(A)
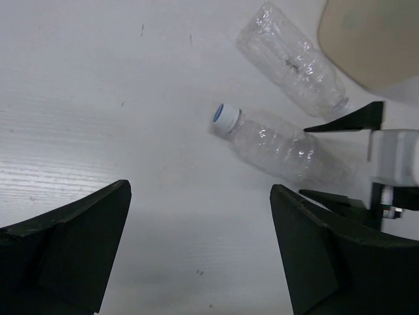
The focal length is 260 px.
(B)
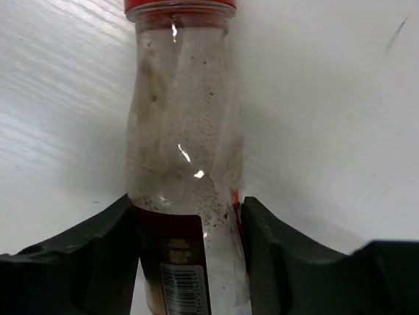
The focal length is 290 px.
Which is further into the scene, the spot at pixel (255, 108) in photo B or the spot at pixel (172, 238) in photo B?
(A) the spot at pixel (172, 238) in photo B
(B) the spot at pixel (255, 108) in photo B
(B) the spot at pixel (255, 108) in photo B
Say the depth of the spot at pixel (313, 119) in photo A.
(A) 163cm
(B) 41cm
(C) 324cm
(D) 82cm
(B) 41cm
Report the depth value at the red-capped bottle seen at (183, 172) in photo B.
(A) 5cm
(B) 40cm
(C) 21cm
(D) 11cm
(D) 11cm
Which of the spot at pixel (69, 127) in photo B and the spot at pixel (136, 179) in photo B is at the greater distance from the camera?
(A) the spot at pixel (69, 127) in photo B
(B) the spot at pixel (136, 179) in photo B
(A) the spot at pixel (69, 127) in photo B
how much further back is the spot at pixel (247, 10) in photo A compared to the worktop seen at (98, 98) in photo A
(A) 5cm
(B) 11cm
(B) 11cm
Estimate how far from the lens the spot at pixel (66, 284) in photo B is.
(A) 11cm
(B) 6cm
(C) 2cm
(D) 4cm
(B) 6cm
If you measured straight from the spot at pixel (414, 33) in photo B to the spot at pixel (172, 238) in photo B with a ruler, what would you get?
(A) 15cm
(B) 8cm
(A) 15cm
